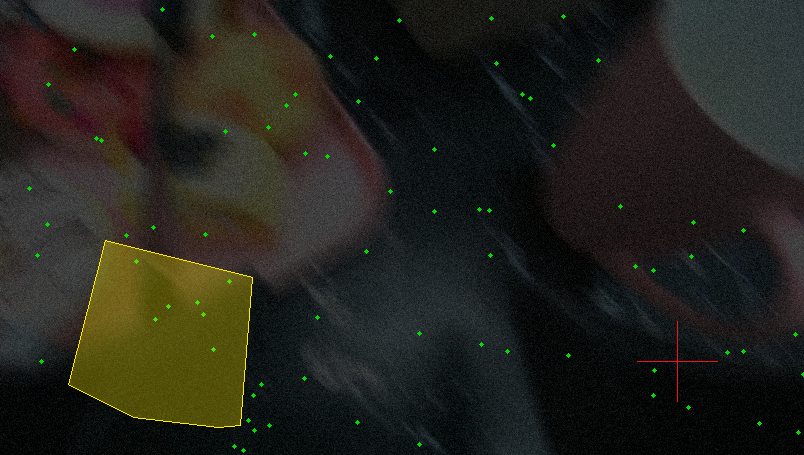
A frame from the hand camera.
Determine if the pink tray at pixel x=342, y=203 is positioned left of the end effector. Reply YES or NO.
YES

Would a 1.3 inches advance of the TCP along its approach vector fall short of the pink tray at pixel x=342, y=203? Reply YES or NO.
YES

